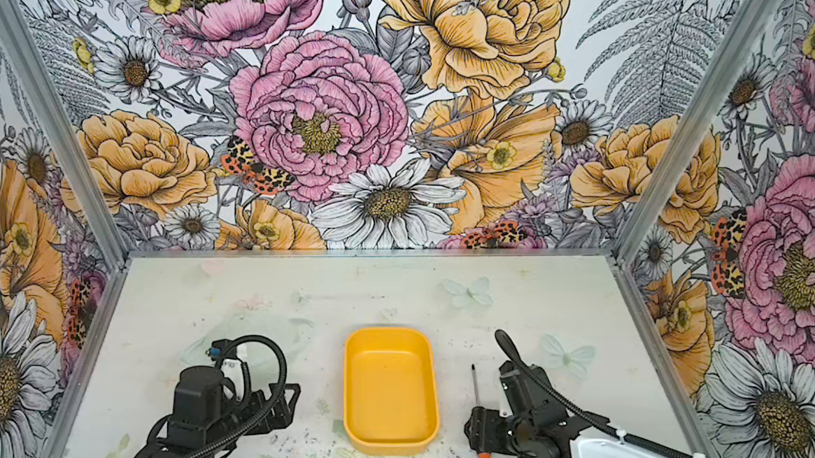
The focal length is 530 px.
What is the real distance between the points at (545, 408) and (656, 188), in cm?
66.7
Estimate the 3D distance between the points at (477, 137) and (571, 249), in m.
0.424
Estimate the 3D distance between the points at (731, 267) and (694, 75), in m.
0.352
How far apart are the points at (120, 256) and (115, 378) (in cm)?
34.9
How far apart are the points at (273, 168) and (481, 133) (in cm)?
42.5
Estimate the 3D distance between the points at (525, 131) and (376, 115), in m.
0.295
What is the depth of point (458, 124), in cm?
103.1
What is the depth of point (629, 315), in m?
1.142
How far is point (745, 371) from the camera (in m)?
0.908
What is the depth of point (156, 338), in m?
1.084
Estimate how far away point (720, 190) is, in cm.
96.3
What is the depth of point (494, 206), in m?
1.188
